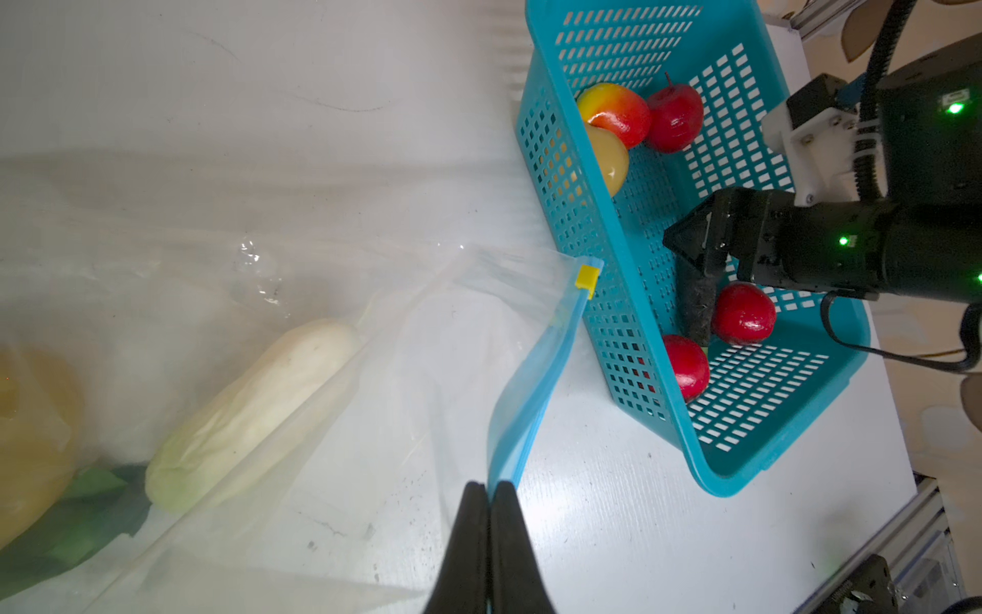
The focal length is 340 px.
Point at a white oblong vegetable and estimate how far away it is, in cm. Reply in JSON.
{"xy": [305, 356], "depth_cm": 22.0}
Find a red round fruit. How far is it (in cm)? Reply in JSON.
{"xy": [744, 316], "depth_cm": 34.1}
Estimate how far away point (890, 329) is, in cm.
56.8
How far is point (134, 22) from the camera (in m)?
0.226
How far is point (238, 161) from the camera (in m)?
0.238
